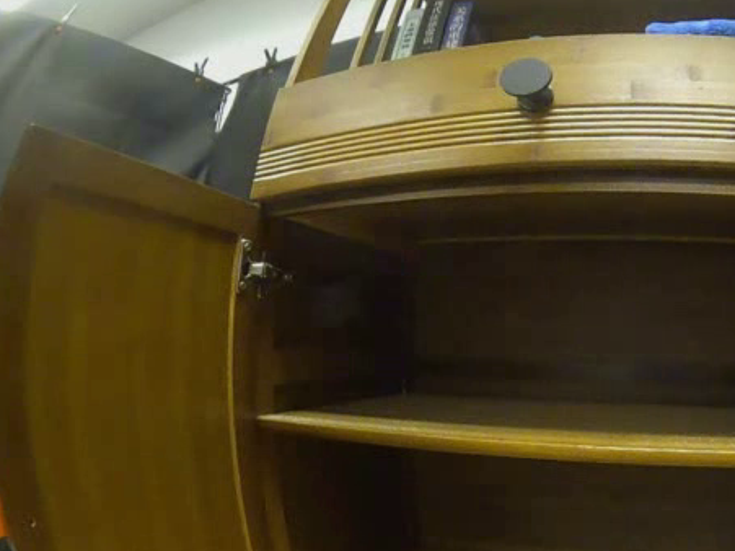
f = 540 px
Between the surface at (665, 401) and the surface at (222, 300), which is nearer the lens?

The surface at (222, 300)

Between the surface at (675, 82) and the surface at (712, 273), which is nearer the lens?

The surface at (675, 82)

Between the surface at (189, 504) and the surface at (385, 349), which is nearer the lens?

The surface at (189, 504)

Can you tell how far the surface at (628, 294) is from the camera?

About 69.2 cm

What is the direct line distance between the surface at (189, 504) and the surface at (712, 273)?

About 73.9 cm

